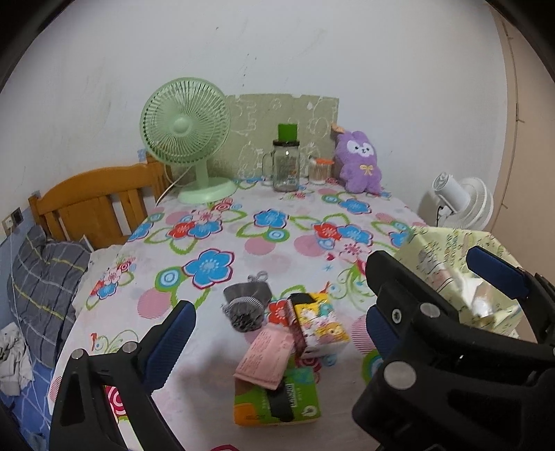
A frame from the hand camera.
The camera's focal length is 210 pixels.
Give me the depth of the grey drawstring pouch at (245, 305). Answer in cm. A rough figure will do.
22

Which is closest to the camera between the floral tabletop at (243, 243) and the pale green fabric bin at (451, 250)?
pale green fabric bin

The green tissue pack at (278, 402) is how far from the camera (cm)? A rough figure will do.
14

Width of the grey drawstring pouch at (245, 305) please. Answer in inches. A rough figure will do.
2

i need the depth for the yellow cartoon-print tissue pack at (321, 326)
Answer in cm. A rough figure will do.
20

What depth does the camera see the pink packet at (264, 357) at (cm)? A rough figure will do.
18

